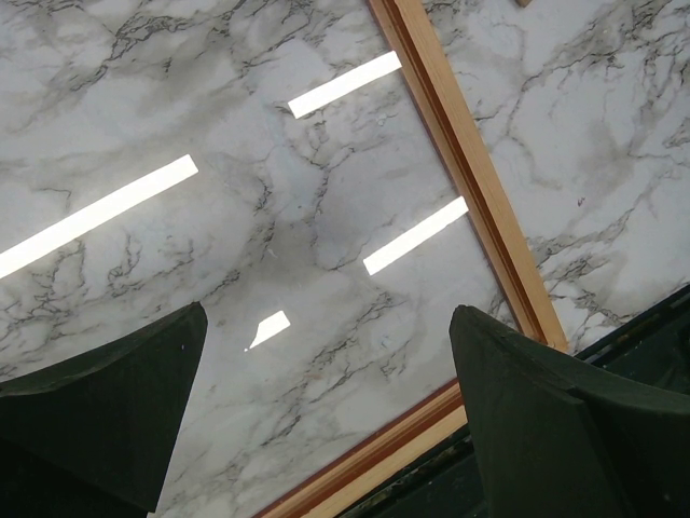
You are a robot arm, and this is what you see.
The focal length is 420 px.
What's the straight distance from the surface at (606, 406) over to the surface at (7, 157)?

Approximately 10.5 inches.

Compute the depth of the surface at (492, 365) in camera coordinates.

Approximately 4.3 inches.

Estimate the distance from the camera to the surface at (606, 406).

Approximately 2.5 inches.

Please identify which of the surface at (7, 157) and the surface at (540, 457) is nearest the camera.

The surface at (540, 457).

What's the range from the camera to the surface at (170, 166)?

Approximately 9.0 inches.

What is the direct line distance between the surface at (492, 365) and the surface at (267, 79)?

Approximately 7.7 inches.

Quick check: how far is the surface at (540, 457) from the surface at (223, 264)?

Approximately 7.8 inches.

